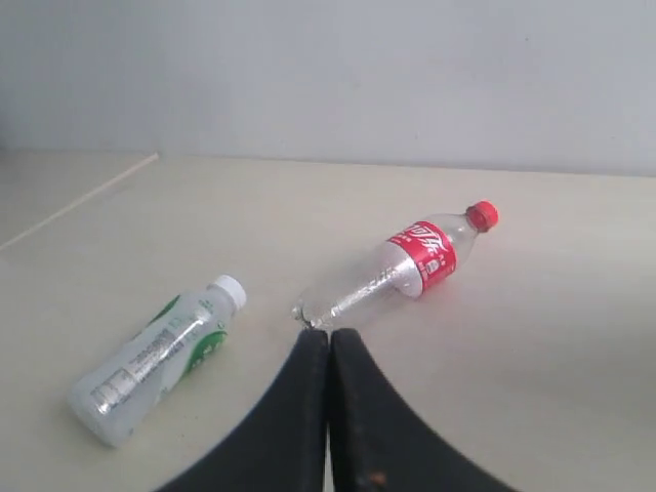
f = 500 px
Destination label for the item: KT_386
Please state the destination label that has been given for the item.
The destination label is KT_386.
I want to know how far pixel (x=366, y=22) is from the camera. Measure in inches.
26.3in
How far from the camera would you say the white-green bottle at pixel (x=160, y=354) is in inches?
17.5in
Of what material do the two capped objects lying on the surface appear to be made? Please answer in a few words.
Transparent plastic
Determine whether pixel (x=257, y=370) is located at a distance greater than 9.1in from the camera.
yes
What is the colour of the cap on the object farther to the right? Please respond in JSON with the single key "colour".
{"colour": "red"}
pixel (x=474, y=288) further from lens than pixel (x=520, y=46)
no
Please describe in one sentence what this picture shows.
Two bottles lie on their sides on a pale surface in front of a plain grey wall, with a dark gripper visible at the bottom of the image.
